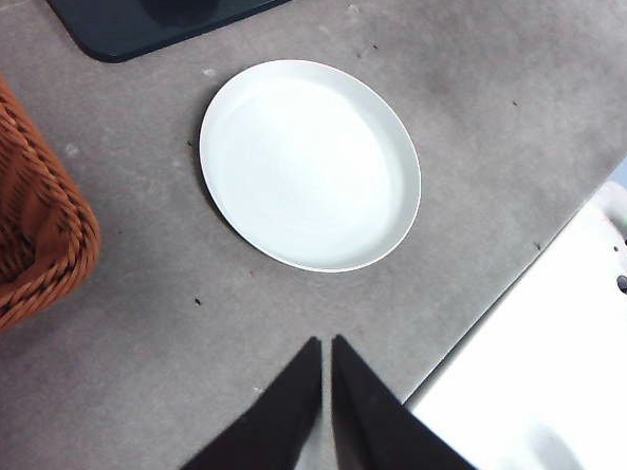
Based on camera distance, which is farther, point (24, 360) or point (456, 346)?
point (456, 346)

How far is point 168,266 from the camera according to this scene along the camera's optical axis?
33.8 cm

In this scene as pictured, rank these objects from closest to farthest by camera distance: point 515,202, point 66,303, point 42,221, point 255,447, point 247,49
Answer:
point 255,447 → point 42,221 → point 66,303 → point 247,49 → point 515,202

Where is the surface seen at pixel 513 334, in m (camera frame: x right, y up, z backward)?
(0.175, -0.087, -0.418)

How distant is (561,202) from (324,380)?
32.0cm

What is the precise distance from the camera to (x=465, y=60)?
511 mm

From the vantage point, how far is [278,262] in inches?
14.42

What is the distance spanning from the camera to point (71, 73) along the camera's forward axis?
35.9cm

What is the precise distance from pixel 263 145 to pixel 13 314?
8.38 inches

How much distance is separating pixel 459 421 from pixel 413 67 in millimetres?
334

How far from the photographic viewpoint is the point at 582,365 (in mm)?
430

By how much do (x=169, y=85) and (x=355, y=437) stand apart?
1.175 ft

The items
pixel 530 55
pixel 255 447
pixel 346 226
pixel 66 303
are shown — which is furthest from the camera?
pixel 530 55

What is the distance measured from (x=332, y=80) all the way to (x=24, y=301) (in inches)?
11.56

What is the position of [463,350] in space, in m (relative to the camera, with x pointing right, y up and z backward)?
(0.125, -0.096, -0.396)

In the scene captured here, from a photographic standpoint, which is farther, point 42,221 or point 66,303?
point 66,303

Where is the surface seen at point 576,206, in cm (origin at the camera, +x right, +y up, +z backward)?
(27.5, 3.0, -49.7)

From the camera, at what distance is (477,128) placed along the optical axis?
485mm

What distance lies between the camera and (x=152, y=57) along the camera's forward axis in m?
0.386

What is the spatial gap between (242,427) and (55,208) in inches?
9.11

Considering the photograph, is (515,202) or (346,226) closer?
(346,226)

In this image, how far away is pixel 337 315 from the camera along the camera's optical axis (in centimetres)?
36.9

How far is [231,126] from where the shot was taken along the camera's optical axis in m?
0.382
